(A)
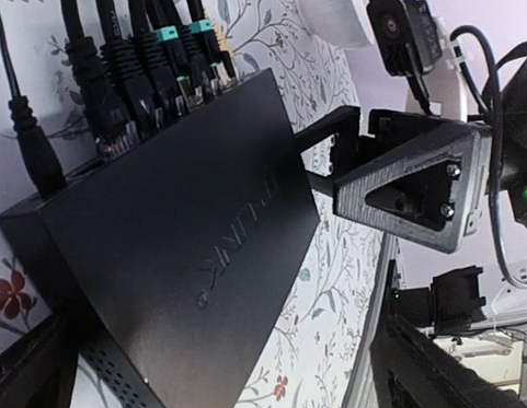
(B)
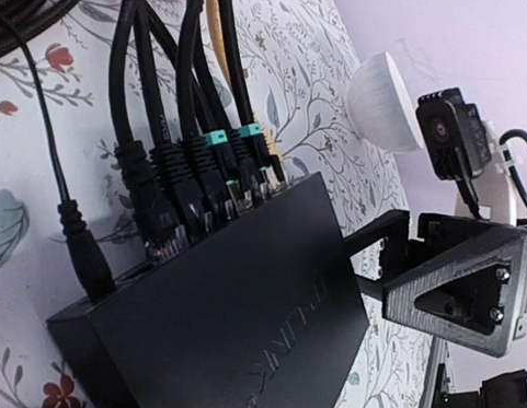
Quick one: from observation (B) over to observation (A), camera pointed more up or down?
down

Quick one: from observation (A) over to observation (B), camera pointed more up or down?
up

